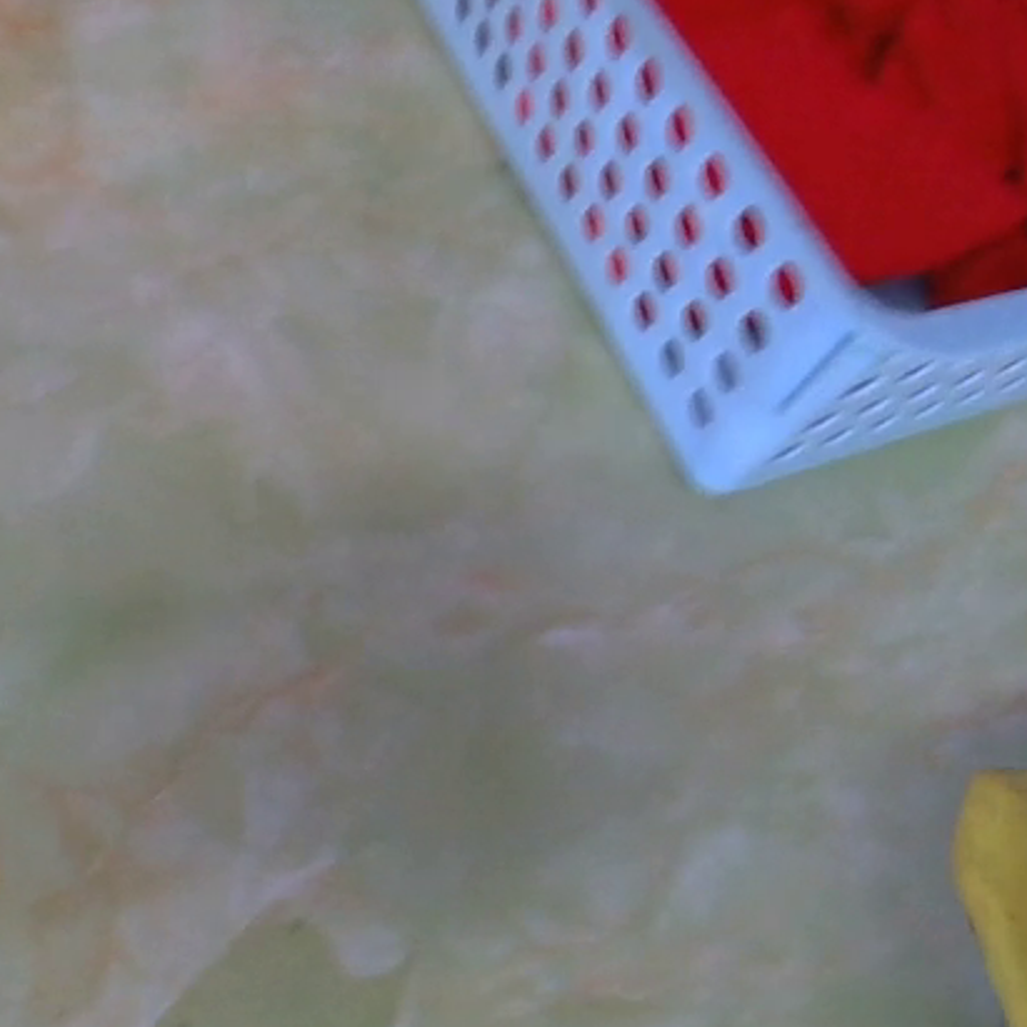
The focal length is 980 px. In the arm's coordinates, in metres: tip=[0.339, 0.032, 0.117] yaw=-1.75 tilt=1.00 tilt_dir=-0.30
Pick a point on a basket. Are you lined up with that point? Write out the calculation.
Basket: pixel (770, 368)
Going straight down, the gripper lands at: (375, 943)
Gap right in the image ≈ 0.074 m
Gap up in the image ≈ 0.101 m
Image right, in the arm's axes = (cos(yaw), sin(yaw)) = (cos(-1.75), sin(-1.75)) = (-0.178, -0.984)
Image up, in the arm's axes = (-sin(yaw), cos(yaw)) = (0.984, -0.178)
Move = gap right * image right + gap up * image up = 0.074 * (-0.178, -0.984) + 0.101 * (0.984, -0.178) = (0.086, -0.091) m
Target = tip + move = (0.339, 0.032) + (0.086, -0.091) = (0.425, -0.059) m
Length of the move = sqrt(0.086^2 + (-0.091)^2) = 0.125 m
Lined up (within 0.02 m)? 0.125 >= 0.02, so no
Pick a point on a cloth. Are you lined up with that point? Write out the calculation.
Cloth: pixel (948, 56)
Going straight down, the gripper lands at: (375, 943)
Gap right in the image ≈ 0.173 m
Gap up in the image ≈ 0.248 m
Image right, in the arm's axes = (cos(yaw), sin(yaw)) = (cos(-1.75), sin(-1.75)) = (-0.178, -0.984)
Image up, in the arm's axes = (-sin(yaw), cos(yaw)) = (0.984, -0.178)
Move = gap right * image right + gap up * image up = 0.173 * (-0.178, -0.984) + 0.248 * (0.984, -0.178) = (0.213, -0.214) m
Target = tip + move = (0.339, 0.032) + (0.213, -0.214) = (0.552, -0.182) m
Length of the move = sqrt(0.213^2 + (-0.214)^2) = 0.302 m
Lined up (within 0.02 m)? 0.302 >= 0.02, so no
